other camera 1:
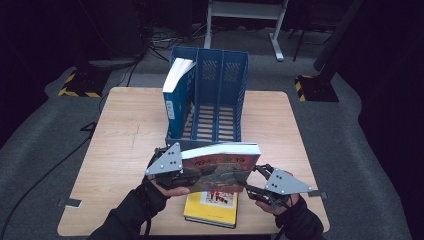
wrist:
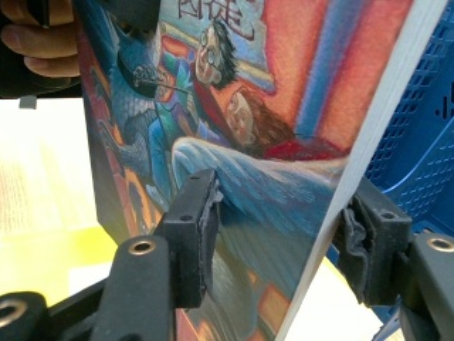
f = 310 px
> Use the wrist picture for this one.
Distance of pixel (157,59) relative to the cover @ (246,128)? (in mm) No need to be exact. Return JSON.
{"result_mm": 46}
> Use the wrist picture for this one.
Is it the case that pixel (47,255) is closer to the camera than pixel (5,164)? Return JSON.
{"result": true}
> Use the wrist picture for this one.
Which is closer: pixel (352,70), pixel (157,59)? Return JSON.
{"result": "pixel (352,70)"}
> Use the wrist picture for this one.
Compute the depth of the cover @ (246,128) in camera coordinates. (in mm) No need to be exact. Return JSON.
{"result_mm": 84}
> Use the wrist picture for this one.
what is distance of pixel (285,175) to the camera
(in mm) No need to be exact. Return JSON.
{"result_mm": 78}
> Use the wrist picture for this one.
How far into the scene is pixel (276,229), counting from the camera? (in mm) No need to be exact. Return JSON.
{"result_mm": 85}
